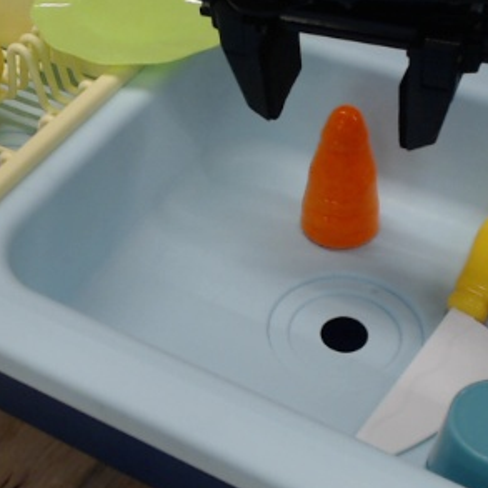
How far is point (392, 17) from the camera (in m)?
0.309
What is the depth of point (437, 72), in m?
0.303
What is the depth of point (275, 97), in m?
0.356
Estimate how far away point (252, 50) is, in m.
0.330
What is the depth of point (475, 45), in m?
0.301
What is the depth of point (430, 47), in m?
0.297
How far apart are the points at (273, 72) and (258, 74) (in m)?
0.010
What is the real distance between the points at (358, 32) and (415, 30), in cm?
1.9
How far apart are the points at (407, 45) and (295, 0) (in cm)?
3.8
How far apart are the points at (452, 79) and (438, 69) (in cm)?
0.6
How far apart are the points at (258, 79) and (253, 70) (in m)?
0.004
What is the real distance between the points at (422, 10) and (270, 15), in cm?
4.9
